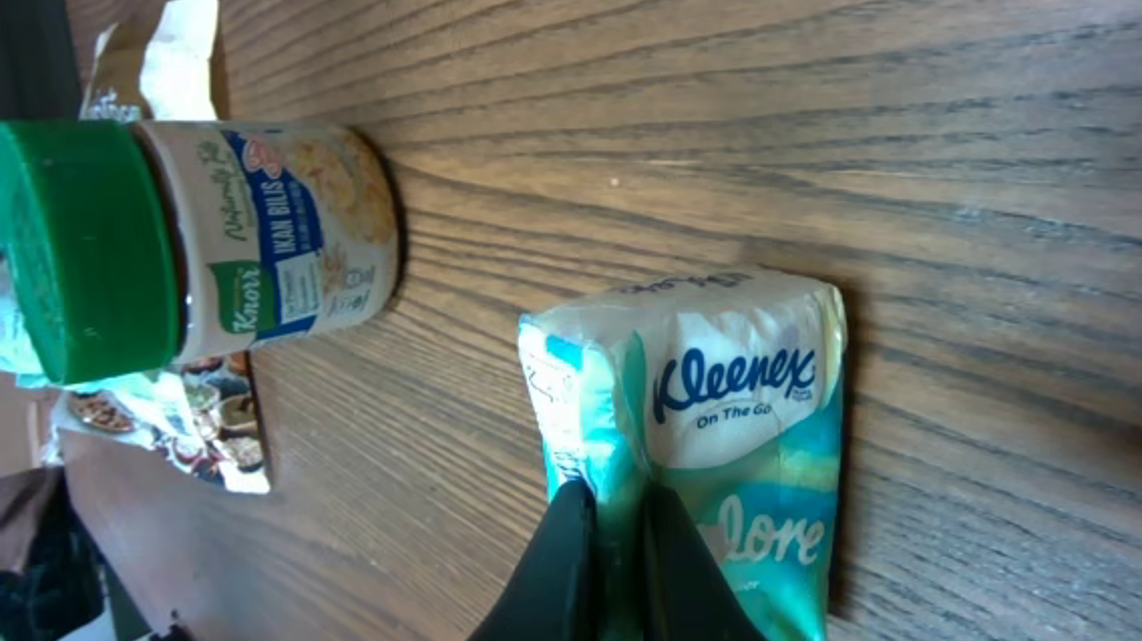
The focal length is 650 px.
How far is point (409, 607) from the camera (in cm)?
24.4
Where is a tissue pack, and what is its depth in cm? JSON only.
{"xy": [734, 404], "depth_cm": 9.9}
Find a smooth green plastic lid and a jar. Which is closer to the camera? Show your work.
Smooth green plastic lid: at (83, 242), depth: about 14.2 cm
Jar: at (302, 252), depth: about 17.6 cm
Comparison: 14.2 < 17.6
Answer: smooth green plastic lid
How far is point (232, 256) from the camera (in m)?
0.163
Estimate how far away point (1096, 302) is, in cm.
9.1
